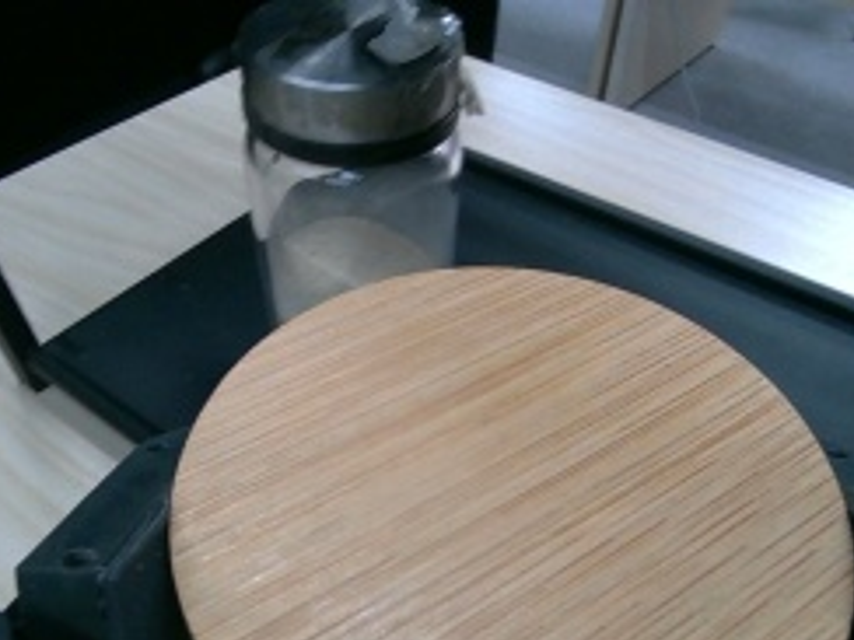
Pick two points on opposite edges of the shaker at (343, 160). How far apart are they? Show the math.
Actual size: about 5.5 cm
Opposite edges: (246, 160), (460, 160)
Size in pixels = 460 - 246 = 214 px
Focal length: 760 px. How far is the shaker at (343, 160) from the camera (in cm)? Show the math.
Distance from the camera = focal length * actual size / size in pixels = 760 * 5.5 / 214 = 19.5 cm
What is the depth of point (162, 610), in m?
0.07
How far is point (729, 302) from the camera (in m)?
0.28
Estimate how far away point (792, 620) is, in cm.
6.9
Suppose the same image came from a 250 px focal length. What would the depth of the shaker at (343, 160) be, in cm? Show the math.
Distance from the camera = focal length * actual size / size in pixels = 250 * 5.5 / 214 = 6.4 cm
